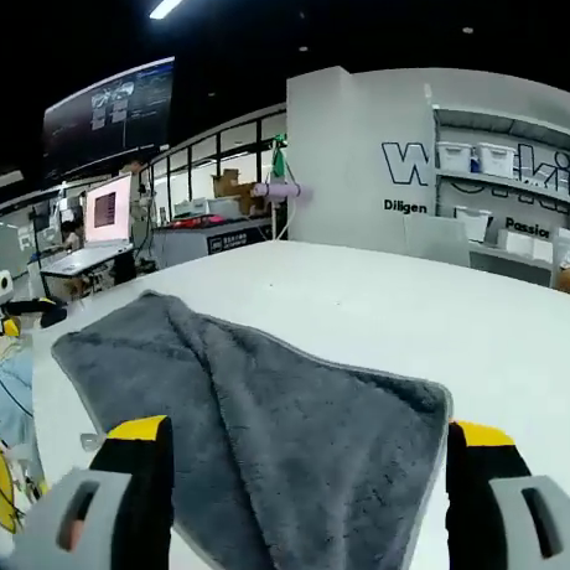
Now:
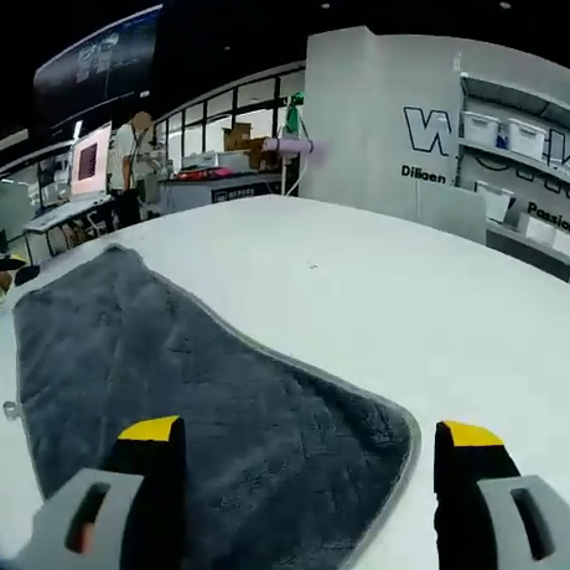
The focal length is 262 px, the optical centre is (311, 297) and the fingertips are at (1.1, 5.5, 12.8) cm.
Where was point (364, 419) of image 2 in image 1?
[414, 393]
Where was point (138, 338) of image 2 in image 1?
[220, 369]
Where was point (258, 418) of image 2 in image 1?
[336, 407]
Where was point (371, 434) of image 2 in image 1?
[420, 400]
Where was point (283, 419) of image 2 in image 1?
[355, 405]
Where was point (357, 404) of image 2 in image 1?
[407, 385]
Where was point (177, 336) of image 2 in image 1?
[258, 363]
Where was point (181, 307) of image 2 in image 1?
[250, 341]
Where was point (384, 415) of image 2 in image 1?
[427, 387]
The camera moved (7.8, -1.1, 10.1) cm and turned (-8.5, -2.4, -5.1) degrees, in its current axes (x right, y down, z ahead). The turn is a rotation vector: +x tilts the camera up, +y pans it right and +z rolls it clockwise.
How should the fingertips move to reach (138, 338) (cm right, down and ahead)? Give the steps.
Same point in image 1: (220, 369)
Lens distortion: too large to triangulate
Estimated depth ≈ 24.0 cm
Right of the camera ≈ -19.1 cm
Down from the camera ≈ 4.6 cm
From the fingertips = (right, down, depth) − fingertips = (-19.1, 4.6, 24.0) − (1.1, 5.5, 12.8) = (-20.2, -0.9, 11.2) cm
Between the fingers? no
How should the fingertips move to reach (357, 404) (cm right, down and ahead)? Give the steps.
Same point in image 1: (407, 385)
Lens distortion: too large to triangulate
Estimated depth ≈ 19.3 cm
Right of the camera ≈ 3.6 cm
Down from the camera ≈ 8.5 cm
From the fingertips = (right, down, depth) − fingertips = (3.6, 8.5, 19.3) − (1.1, 5.5, 12.8) = (2.5, 3.0, 6.5) cm
Between the fingers? no
